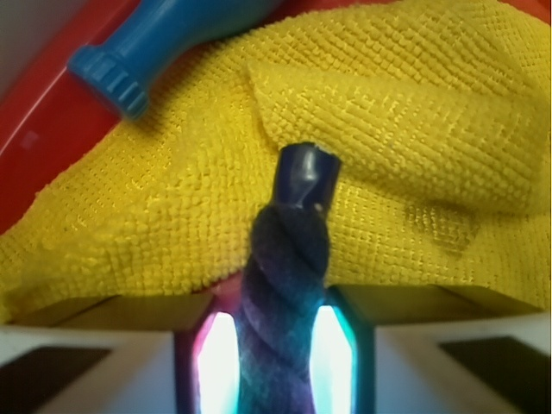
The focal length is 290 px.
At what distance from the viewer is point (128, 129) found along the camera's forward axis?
79mm

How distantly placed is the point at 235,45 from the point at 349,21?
3.0 centimetres

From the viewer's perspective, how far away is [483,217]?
0.222ft

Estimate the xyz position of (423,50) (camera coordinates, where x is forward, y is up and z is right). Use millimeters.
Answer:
(61, 37, 37)

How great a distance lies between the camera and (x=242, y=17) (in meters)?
0.073

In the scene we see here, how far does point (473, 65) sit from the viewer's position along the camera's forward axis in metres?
0.060

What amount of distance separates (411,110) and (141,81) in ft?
0.205

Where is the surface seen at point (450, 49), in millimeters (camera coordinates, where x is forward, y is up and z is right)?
(60, 36, 43)

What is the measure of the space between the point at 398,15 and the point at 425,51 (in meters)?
0.010

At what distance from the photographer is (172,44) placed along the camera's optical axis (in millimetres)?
68

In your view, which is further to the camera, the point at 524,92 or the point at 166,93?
the point at 166,93

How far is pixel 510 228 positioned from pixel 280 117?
0.206 ft

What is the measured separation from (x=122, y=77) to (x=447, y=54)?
0.075 m

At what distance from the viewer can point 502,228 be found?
6.6 cm

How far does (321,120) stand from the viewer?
0.062 meters

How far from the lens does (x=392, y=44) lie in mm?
63

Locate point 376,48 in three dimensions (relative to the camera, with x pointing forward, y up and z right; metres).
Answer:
(0.064, 0.038, 0.027)

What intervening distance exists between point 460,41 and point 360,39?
0.022 meters

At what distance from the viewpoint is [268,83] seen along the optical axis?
0.065 meters
